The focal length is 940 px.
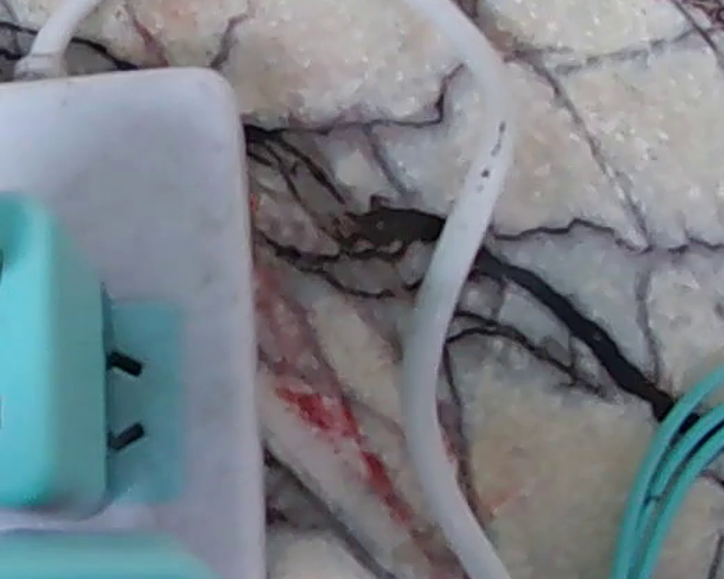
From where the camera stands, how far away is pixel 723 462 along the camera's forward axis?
18.7 centimetres

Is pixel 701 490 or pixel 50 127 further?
pixel 701 490

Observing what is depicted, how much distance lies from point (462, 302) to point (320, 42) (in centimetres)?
6.4

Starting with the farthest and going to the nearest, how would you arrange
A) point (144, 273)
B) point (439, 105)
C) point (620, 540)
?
point (439, 105) > point (620, 540) > point (144, 273)

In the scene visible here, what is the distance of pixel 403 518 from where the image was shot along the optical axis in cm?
17.9

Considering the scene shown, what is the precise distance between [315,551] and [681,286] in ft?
0.31

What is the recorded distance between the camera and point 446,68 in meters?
0.20

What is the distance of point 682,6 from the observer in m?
0.21

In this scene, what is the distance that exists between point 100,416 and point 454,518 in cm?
8.0

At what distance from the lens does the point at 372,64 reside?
0.20 meters

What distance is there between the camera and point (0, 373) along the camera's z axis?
106 mm

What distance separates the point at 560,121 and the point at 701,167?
0.119ft

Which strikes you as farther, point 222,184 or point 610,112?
point 610,112

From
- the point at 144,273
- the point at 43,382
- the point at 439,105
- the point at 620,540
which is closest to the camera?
the point at 43,382

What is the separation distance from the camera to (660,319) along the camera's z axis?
19.3cm

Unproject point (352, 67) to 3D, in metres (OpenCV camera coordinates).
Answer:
(-0.001, -0.047, 0.199)

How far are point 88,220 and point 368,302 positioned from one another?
0.197 ft

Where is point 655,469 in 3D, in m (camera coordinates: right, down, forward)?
(0.062, 0.038, 0.180)

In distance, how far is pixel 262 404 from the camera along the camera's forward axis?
18.1cm

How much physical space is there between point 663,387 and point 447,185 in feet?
0.21

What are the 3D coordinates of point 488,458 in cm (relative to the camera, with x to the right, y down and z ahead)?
(2.6, 3.4, 18.3)

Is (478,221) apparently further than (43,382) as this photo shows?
Yes

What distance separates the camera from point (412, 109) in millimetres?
199
